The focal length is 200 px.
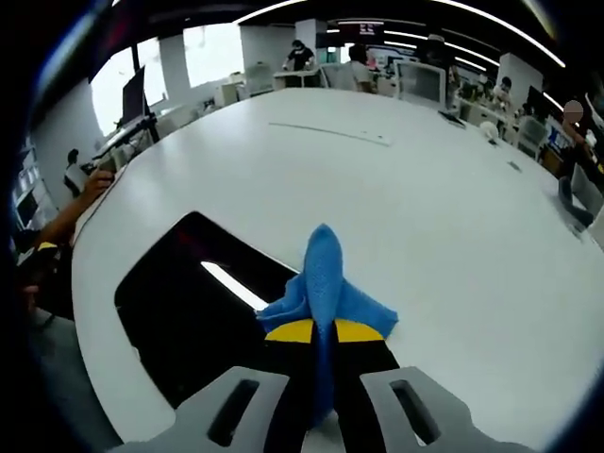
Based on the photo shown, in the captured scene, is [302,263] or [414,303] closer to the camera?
[414,303]

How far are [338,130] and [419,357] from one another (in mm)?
402

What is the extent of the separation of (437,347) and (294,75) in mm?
3816

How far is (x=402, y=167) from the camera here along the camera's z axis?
0.273 meters

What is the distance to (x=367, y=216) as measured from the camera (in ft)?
0.669

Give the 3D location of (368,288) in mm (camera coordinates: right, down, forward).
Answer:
(44, 45, 151)

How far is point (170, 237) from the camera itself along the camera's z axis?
0.618 feet

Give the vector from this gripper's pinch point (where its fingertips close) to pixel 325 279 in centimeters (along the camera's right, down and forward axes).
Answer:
(-0.4, -2.6, -1.0)

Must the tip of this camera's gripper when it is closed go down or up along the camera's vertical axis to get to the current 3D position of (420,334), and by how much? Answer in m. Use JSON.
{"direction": "down", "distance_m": 0.022}

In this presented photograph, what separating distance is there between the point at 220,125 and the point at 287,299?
567 millimetres

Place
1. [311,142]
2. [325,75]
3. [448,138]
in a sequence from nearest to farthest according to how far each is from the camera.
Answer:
[311,142] < [448,138] < [325,75]

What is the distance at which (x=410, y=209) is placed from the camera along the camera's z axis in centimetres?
21.0

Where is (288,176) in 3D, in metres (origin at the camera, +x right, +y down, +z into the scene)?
(-0.033, -0.072, 0.259)

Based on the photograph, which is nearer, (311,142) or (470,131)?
(311,142)

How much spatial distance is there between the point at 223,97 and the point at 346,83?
3043mm

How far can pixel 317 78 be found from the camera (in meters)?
3.074

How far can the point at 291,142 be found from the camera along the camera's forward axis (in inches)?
13.34

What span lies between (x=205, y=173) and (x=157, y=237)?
0.140 metres

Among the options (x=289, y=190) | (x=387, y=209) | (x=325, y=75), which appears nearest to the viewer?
(x=387, y=209)

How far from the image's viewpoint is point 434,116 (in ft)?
1.784

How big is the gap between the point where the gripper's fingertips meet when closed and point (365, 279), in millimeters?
45

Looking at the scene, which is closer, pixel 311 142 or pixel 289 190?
pixel 289 190

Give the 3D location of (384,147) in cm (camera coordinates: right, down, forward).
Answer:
(12.8, -14.9, 32.0)

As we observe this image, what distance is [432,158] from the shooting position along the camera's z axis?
303 millimetres

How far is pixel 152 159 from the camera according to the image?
398mm

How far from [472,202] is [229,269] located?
0.315 meters

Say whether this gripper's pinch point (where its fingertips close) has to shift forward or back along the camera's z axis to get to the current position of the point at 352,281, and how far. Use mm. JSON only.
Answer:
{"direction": "forward", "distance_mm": 28}
